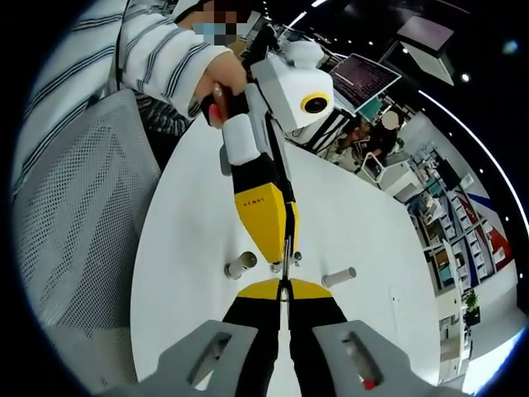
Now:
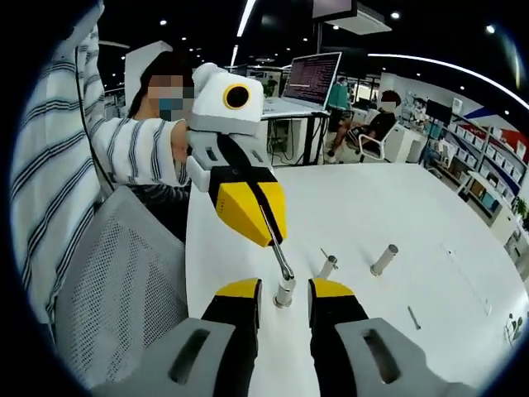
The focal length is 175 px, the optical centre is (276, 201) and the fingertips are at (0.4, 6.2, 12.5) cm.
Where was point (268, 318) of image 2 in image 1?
[212, 283]
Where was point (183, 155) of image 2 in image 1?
[210, 89]
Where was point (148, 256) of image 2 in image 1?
[120, 172]
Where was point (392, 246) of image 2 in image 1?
[352, 270]
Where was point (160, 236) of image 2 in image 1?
[142, 157]
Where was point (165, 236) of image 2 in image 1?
[147, 159]
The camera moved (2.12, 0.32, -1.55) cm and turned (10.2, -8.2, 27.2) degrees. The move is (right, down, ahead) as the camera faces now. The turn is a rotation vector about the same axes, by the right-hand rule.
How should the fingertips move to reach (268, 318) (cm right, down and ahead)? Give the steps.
Same point in image 1: (212, 283)
Lens distortion: noticeable, but triangulation still works here
Corrected for the turn = (212, 283) rotated by (-10.2, 8.2, -27.2) degrees = (288, 338)
Disparity in x = 288 − 268 = 20 px
Pixels from centre = 288 − 276 = 12 px
Depth = (focal length × move right − pixels from centre × move ahead) / disparity = (175 × 2.12 − 12 × (-1.55)) / 20 = (371 − (-18.6)) / 20 = 389.6 / 20 = 19.5 cm
Right of the camera ≈ -1.2 cm
Down from the camera ≈ 15.6 cm
Offset = (right, down, depth) − fingertips = (-1.2, 15.6, 19.5) − (0.4, 6.2, 12.5) = (-1.6, 9.4, 7.0) cm
Between the fingers? no
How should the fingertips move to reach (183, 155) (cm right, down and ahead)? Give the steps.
Same point in image 1: (210, 89)
Lens distortion: too large to triangulate
Depth by eye ≈ 19.7 cm
Right of the camera ≈ -12.0 cm
Down from the camera ≈ -6.0 cm
Offset = (right, down, depth) − fingertips = (-12.0, -6.0, 19.7) − (0.4, 6.2, 12.5) = (-12.4, -12.2, 7.2) cm
Between the fingers? no
